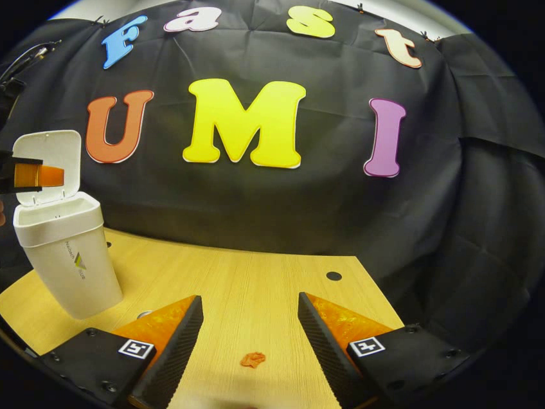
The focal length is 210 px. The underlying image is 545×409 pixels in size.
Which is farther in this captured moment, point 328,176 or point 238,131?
point 328,176

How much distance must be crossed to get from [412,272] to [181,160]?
1.074 m

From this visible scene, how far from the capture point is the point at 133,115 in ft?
1.691

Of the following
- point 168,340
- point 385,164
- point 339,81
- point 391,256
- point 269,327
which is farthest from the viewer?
point 391,256

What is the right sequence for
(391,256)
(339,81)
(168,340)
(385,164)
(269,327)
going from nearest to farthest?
(168,340) < (269,327) < (339,81) < (385,164) < (391,256)

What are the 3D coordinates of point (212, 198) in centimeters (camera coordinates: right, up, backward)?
(-18.4, 2.2, -61.9)

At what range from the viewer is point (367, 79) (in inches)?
20.90

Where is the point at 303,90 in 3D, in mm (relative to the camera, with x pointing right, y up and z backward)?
(103, 386, -534)

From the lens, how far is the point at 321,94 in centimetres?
54.0

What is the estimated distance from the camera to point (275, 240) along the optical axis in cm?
69.2

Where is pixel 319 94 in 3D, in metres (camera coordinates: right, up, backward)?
(0.153, 0.377, -0.541)

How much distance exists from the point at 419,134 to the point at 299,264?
691mm

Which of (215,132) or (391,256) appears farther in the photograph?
(391,256)

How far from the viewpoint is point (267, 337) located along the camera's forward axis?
1.142 feet

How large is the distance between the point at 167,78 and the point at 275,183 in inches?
21.42

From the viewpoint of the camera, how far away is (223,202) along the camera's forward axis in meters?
0.625

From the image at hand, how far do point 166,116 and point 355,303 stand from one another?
0.834 metres

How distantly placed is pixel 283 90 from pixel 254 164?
272mm

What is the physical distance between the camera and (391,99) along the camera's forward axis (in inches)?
21.49

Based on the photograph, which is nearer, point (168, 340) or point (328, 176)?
point (168, 340)

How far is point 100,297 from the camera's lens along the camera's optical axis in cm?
29.0

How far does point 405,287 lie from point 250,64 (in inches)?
47.48

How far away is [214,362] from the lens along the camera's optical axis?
10.35 inches
